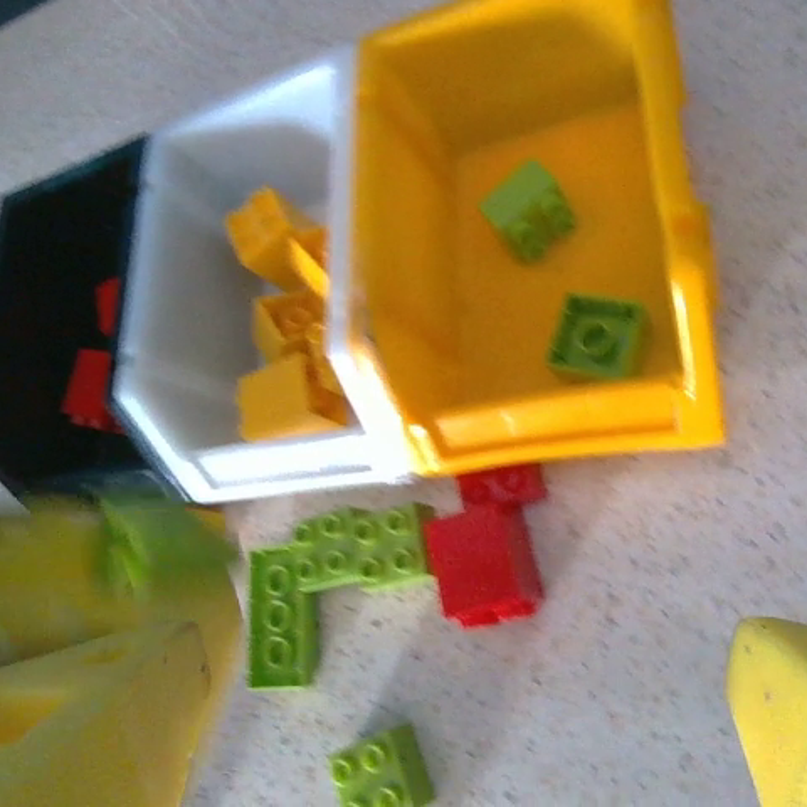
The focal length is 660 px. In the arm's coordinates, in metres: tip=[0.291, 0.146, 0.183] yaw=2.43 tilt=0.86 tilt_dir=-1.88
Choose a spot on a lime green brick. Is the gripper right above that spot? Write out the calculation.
Lime green brick: at (283, 612)
Going straight down, the gripper lands at: (661, 632)
Gap right in the picture ≈ -0.168 m
Gap up in the picture ≈ 0.010 m
Picture right, in the arm's axes = (cos(yaw), sin(yaw)) = (cos(2.43), sin(2.43)) = (-0.757, 0.653)
Picture up, in the arm's axes = (-sin(yaw), cos(yaw)) = (-0.653, -0.757)
Move = gap right × picture right + gap up × picture up = -0.168 × (-0.757, 0.653) + 0.010 × (-0.653, -0.757) = (0.121, -0.117) m
Target = tip + move = (0.291, 0.146) + (0.121, -0.117) = (0.412, 0.029) m
Distance to move = √(0.121² + (-0.117)²) = 0.168 m
Lined up (within 0.02 m)? 0.168 ≥ 0.02, so no
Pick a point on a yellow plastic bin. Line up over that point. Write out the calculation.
Yellow plastic bin: at (474, 88)
Going straight down, the gripper lands at: (661, 632)
Gap right in the picture ≈ -0.048 m
Gap up in the picture ≈ 0.229 m
Picture right, in the arm's axes = (cos(yaw), sin(yaw)) = (cos(2.43), sin(2.43)) = (-0.757, 0.653)
Picture up, in the arm's axes = (-sin(yaw), cos(yaw)) = (-0.653, -0.757)
Move = gap right × picture right + gap up × picture up = -0.048 × (-0.757, 0.653) + 0.229 × (-0.653, -0.757) = (-0.113, -0.205) m
Target = tip + move = (0.291, 0.146) + (-0.113, -0.205) = (0.178, -0.059) m
Distance to move = √((-0.113)² + (-0.205)²) = 0.234 m
Lined up already (within 0.02 m)? 0.234 ≥ 0.02, so no
